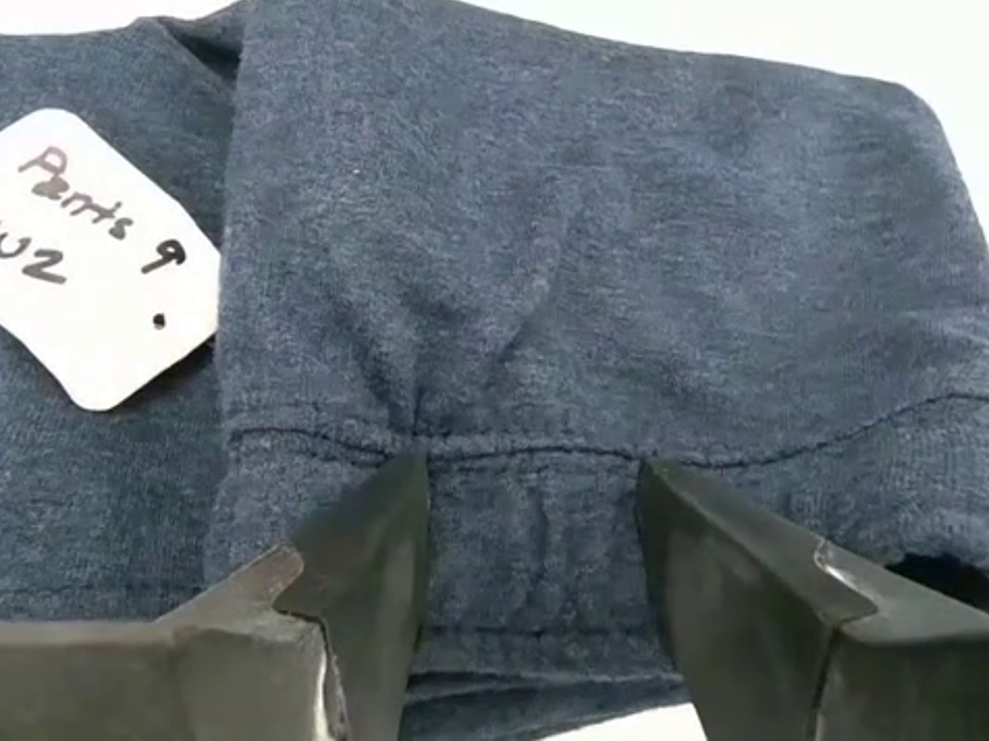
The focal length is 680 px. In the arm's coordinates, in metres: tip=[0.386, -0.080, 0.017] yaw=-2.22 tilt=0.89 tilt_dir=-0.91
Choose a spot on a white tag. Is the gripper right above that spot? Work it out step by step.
White tag: at (88, 254)
Spot straight below the gripper: (513, 505)
Offset right in the image ≈ -0.081 m
Offset up in the image ≈ 0.049 m
Image right, in the arm's axes = (cos(yaw), sin(yaw)) = (cos(-2.22), sin(-2.22)) = (-0.605, -0.797)
Image up, in the arm's axes = (-sin(yaw), cos(yaw)) = (0.797, -0.605)
Move = offset right × image right + offset up × image up = -0.081 × (-0.605, -0.797) + 0.049 × (0.797, -0.605) = (0.088, 0.035) m
Goal = tip + move = (0.386, -0.080) + (0.088, 0.035) = (0.474, -0.045) m
Distance to move = √(0.088² + 0.035²) = 0.095 m
Lined up (within 0.02 m)? 0.095 ≥ 0.02, so no
